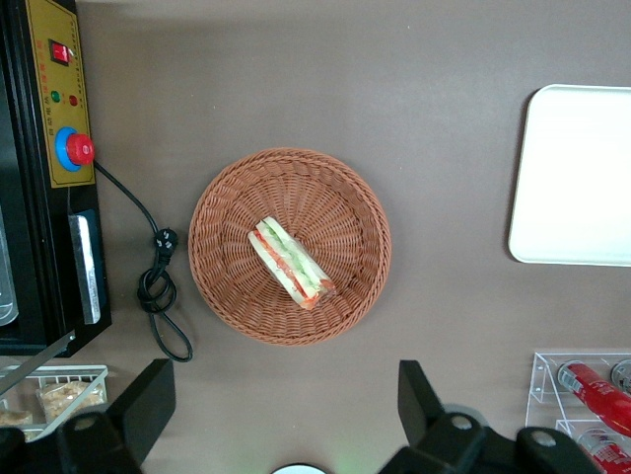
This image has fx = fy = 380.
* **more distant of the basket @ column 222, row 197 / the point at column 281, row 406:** The point at column 281, row 406
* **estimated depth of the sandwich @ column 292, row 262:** 52 centimetres
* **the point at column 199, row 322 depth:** 64 centimetres
